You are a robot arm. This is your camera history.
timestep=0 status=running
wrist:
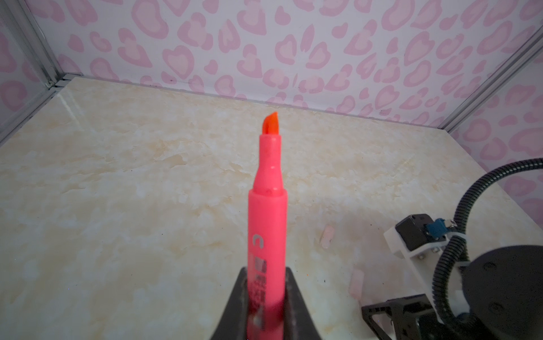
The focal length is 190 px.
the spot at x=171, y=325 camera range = 21.8 centimeters
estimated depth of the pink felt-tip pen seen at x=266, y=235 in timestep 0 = 6.6 centimeters
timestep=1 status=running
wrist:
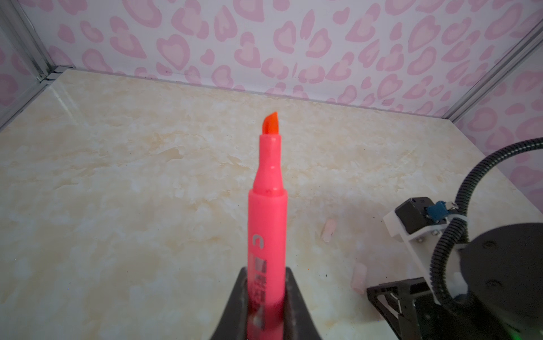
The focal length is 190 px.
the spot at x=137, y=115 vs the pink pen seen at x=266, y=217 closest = The pink pen seen at x=266, y=217
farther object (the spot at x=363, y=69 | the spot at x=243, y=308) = The spot at x=363, y=69
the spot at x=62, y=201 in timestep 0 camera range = 27.5 centimeters
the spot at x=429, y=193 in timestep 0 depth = 44.6 centimeters
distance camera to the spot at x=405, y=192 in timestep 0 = 43.2 centimeters
